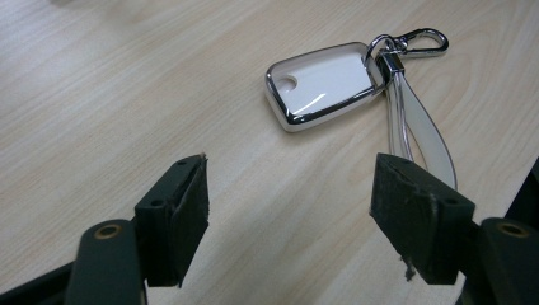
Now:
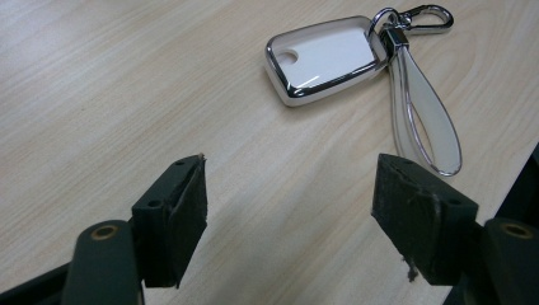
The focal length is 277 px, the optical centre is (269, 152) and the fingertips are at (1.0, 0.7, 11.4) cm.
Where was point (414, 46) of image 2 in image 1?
[411, 70]
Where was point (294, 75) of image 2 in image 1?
[293, 101]
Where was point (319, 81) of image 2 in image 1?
[317, 108]
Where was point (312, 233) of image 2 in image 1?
[312, 257]
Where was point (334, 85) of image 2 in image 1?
[332, 111]
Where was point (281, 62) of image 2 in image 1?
[280, 88]
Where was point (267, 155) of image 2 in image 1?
[268, 180]
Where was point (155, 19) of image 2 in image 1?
[160, 46]
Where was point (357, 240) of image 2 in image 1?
[361, 261]
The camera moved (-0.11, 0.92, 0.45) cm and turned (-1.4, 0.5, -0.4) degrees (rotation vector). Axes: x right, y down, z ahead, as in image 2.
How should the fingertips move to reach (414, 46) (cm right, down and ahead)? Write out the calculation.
Match in image 1: (411, 70)
Lens distortion: small
Without the rotation = (411, 70) rotated by (1.4, -0.5, 0.4) degrees = (410, 64)
Parallax in y = 64 - 46 = 18 px
Pixels from centre = 64 - 152 = -88 px
Depth = (focal length * move down - pixels from centre * move ahead) / parallax = (277 * 0.92 - (-88) * 0.45) / 18 = (254.84 - (-39.6)) / 18 = 294.44 / 18 = 16.4 cm
Right of the camera = (x - centre x) * depth / focal length = (414 - 269) * 16.4 / 277 = 8.6 cm
Down from the camera = (y - centre y) * depth / focal length = (46 - 152) * 16.4 / 277 = -6.3 cm
Offset = (right, down, depth) - fingertips = (8.6, -6.3, 16.4) - (1.0, 0.7, 11.4) = (7.6, -7.0, 5.0) cm
Between the fingers? no
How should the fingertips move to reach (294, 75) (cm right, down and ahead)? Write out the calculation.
Match in image 1: (293, 101)
Lens distortion: small
Without the rotation = (293, 101) rotated by (1.4, -0.5, 0.4) degrees = (291, 94)
Parallax in y = 94 - 75 = 19 px
Pixels from centre = 94 - 152 = -58 px
Depth = (focal length * move down - pixels from centre * move ahead) / parallax = (277 * 0.92 - (-58) * 0.45) / 19 = (254.84 - (-26.1)) / 19 = 280.94 / 19 = 14.8 cm
Right of the camera = (x - centre x) * depth / focal length = (294 - 269) * 14.8 / 277 = 1.3 cm
Down from the camera = (y - centre y) * depth / focal length = (75 - 152) * 14.8 / 277 = -4.1 cm
Offset = (right, down, depth) - fingertips = (1.3, -4.1, 14.8) - (1.0, 0.7, 11.4) = (0.3, -4.8, 3.4) cm
Between the fingers? no
